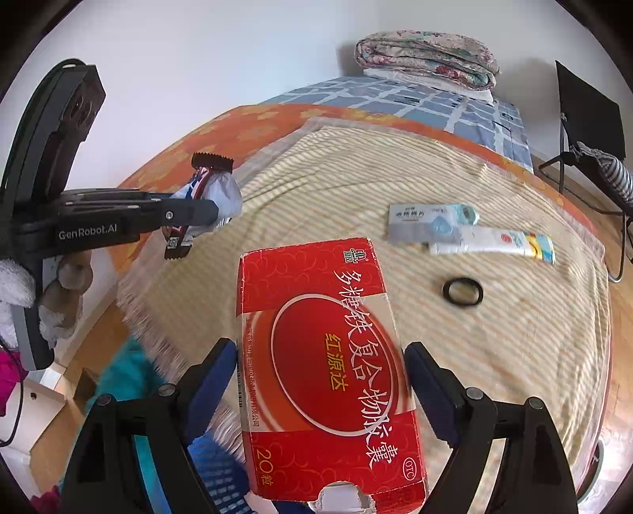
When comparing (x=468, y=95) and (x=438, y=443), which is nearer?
(x=438, y=443)

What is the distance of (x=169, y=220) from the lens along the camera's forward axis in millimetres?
130

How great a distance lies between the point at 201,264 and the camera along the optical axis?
0.26m

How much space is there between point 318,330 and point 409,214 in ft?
0.64

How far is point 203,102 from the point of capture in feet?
2.10

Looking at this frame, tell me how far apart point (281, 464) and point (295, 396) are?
0.03 meters

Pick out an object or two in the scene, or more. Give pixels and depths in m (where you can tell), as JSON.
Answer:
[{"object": "black ring", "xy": [463, 291]}, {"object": "grey-white wipes packet", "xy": [425, 225], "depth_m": 0.237}, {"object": "red medicine box", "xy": [328, 356], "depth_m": 0.106}, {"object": "white tube", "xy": [493, 243], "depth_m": 0.212}]

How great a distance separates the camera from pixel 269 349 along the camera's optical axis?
4.29 inches

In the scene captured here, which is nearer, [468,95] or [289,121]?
[289,121]

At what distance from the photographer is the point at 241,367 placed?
0.10m

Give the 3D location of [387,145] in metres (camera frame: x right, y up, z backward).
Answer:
(0.116, 0.216, -0.354)

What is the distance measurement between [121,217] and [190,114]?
2.772ft

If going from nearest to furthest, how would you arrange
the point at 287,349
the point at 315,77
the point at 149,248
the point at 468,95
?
the point at 287,349
the point at 149,248
the point at 468,95
the point at 315,77

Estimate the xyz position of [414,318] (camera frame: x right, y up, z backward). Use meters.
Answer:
(0.083, -0.037, -0.197)

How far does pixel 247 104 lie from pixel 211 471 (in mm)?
1088

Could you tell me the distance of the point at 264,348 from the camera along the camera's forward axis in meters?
0.11

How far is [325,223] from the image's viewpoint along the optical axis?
0.27 meters

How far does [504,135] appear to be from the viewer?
483 mm
